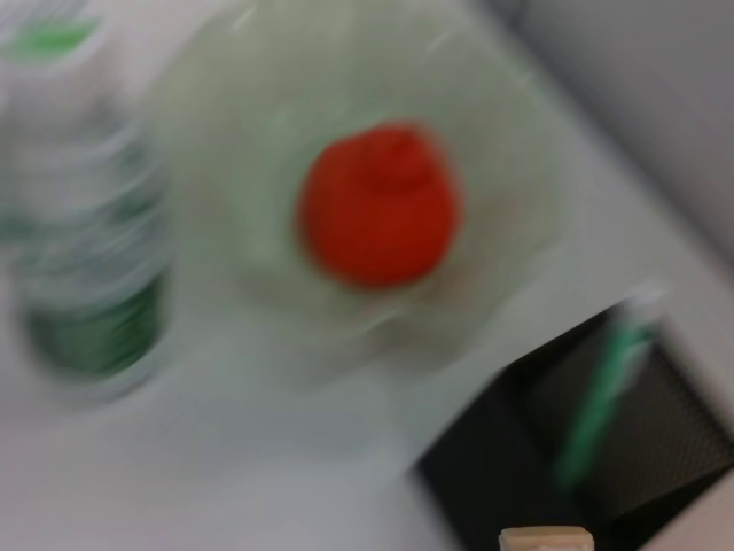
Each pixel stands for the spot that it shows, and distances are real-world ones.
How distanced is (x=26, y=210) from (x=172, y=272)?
0.155 meters

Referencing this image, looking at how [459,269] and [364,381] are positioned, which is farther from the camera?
[459,269]

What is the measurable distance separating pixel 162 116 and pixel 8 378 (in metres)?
0.148

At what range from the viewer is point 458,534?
0.313 meters

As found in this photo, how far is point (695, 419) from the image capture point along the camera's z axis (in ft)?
0.928

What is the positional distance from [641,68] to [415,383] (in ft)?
0.915

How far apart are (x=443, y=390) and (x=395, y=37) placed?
0.209m

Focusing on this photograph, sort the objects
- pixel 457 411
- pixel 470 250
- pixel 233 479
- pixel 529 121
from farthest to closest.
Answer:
pixel 529 121 > pixel 470 250 > pixel 457 411 > pixel 233 479

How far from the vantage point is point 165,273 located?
14.07 inches

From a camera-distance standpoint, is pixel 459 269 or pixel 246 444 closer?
pixel 246 444

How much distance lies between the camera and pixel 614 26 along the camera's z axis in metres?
0.465

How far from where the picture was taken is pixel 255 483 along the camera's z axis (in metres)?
0.312

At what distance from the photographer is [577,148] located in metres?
0.485

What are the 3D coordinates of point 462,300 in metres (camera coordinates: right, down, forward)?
(0.050, 0.013, 0.391)

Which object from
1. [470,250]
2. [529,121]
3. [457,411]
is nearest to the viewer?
[457,411]

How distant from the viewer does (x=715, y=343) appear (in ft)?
1.375

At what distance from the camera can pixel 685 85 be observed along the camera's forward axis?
461 mm

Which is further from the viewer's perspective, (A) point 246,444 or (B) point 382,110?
(B) point 382,110

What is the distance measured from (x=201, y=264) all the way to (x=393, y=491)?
151mm

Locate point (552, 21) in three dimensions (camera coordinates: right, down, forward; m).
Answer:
(0.123, -0.177, 0.484)

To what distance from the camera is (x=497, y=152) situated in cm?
44.5

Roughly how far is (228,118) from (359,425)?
0.189 metres

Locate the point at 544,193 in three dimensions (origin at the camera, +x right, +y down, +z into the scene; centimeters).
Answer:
(10.9, -5.4, 44.7)
